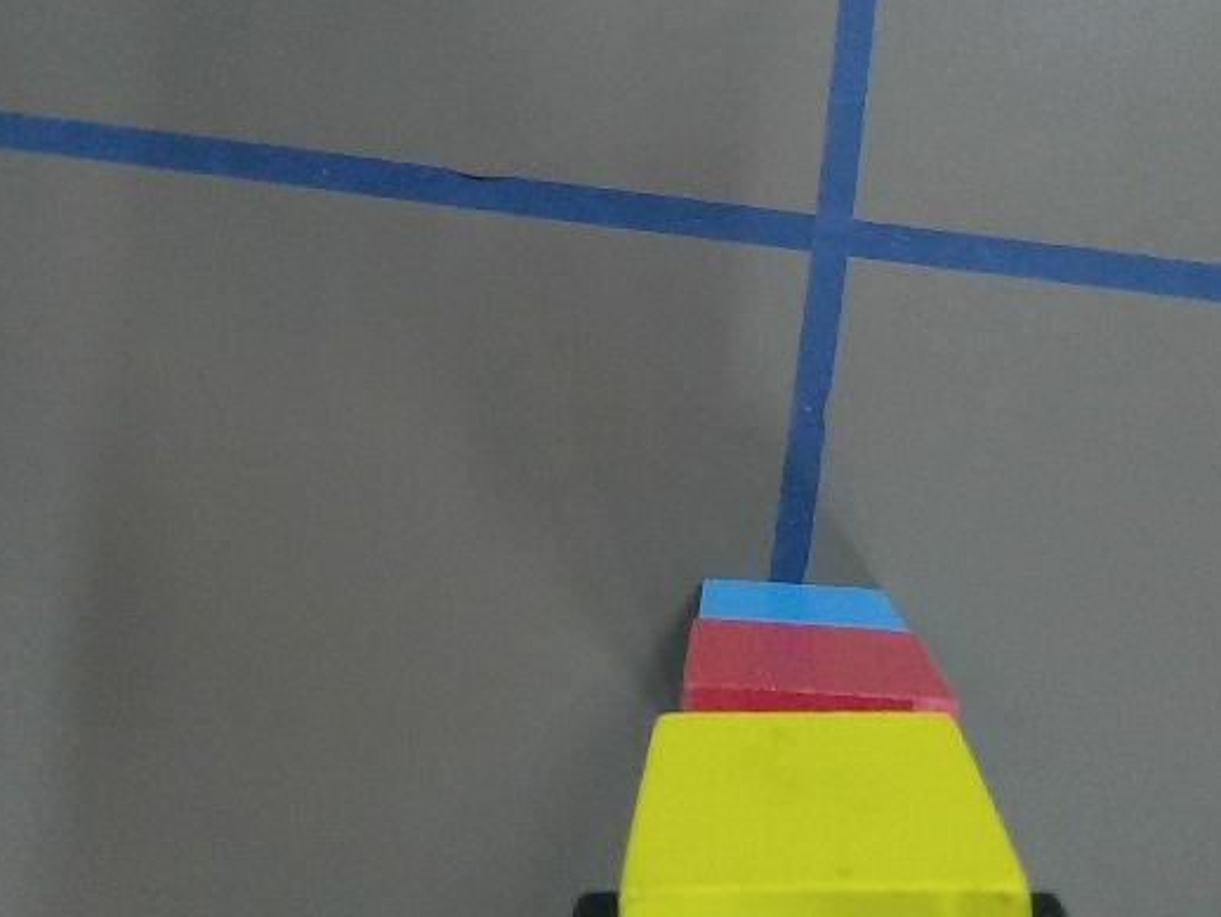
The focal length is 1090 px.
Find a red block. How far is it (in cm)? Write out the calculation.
Pixel: (748, 668)
Opposite edges: (687, 664), (937, 669)
Size in the image = sqrt((937 - 687)^2 + (669 - 664)^2) = 250 px
Physical size ≈ 5.2 cm
Depth = focal length * physical size / size in the image = 1090 * 5.2 / 250 = 22.7 cm
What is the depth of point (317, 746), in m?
0.295
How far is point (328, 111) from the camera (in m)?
0.293
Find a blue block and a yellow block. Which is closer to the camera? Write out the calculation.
Blue block: pixel (816, 604), depth ≈ 27.2 cm
Yellow block: pixel (769, 812), depth ≈ 16.3 cm
Comparison: 16.3 < 27.2
Closer to the camera: yellow block
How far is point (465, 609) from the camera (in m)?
0.295
